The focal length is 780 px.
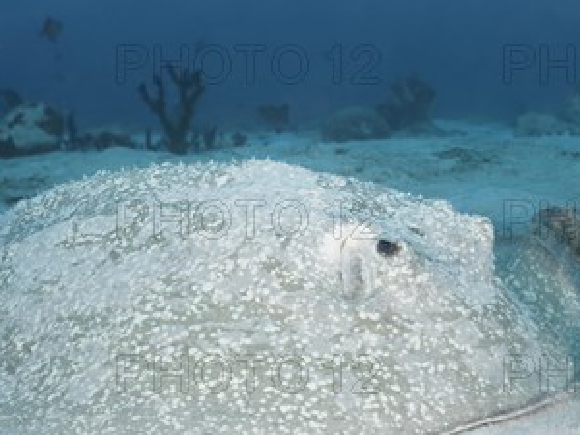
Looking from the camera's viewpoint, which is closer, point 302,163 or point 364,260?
point 364,260

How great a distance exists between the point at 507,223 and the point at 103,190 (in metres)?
4.69

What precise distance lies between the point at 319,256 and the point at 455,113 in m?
33.8

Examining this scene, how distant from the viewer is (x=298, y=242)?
12.7 ft

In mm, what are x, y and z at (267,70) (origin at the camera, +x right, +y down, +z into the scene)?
(-1817, -12118, 65393)

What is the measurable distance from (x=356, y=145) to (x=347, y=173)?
3376mm

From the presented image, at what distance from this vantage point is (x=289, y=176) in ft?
15.2

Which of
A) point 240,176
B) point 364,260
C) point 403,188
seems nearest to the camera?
point 364,260

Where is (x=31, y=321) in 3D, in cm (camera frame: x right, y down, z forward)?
(-133, 54, 401)

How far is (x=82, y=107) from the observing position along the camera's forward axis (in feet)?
180

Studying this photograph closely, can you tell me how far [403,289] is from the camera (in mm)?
3670

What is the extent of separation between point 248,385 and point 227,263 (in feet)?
2.43

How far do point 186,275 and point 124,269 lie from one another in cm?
40

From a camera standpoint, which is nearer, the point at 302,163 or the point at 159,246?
the point at 159,246

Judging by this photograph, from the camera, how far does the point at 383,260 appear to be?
3.75 m

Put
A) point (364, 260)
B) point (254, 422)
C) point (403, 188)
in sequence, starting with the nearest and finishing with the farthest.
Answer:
point (254, 422) → point (364, 260) → point (403, 188)

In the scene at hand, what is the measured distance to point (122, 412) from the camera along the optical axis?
10.8 feet

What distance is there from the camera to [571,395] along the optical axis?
3796mm

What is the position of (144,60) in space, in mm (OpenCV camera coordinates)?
(-13796, -14754, 75036)

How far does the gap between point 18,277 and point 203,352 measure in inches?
60.6

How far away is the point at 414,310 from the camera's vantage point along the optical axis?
3600 millimetres

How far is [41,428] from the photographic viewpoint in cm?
333

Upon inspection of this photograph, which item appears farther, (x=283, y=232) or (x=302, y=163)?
(x=302, y=163)
